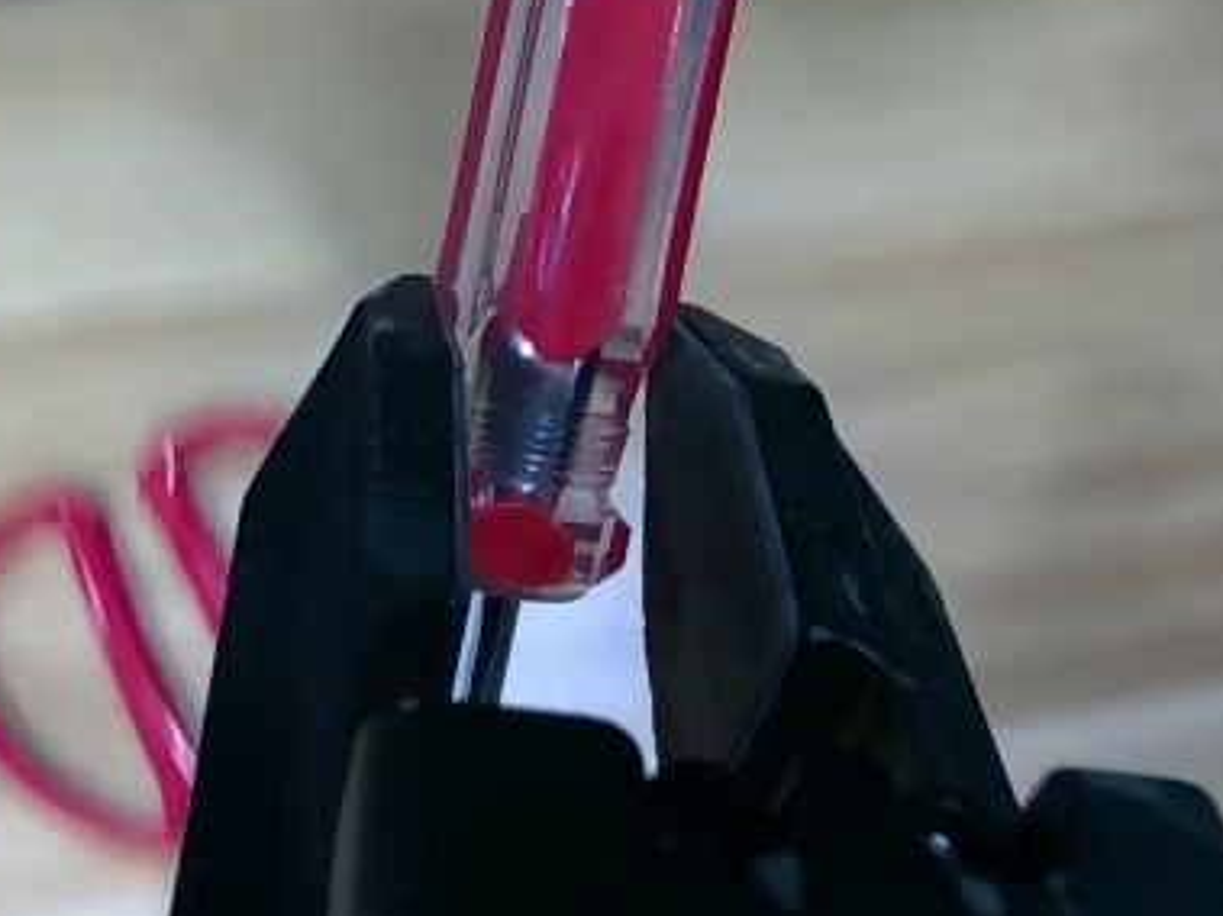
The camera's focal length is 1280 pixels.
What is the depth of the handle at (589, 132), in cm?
12.9
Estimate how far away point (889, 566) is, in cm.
9.4
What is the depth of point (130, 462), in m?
0.311
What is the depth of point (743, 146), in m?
0.352
